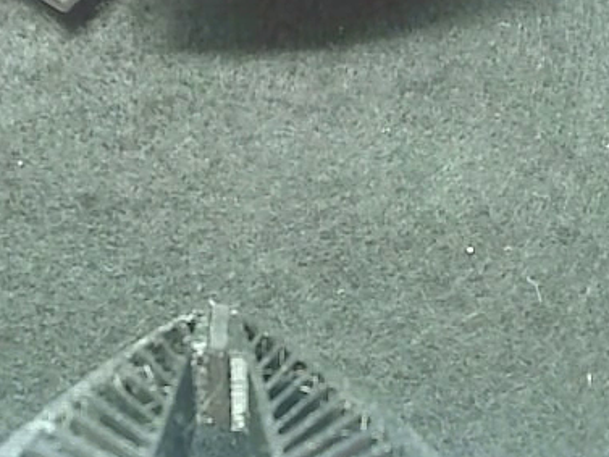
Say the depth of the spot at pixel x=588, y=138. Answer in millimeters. 159 millimeters
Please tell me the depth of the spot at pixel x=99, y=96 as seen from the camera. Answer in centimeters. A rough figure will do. 15 centimeters
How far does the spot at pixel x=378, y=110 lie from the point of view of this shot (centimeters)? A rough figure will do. 16 centimeters
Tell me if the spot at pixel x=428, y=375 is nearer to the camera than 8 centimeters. Nope
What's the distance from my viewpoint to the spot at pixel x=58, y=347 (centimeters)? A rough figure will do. 14 centimeters
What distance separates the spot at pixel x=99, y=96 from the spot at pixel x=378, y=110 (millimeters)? 58 millimeters
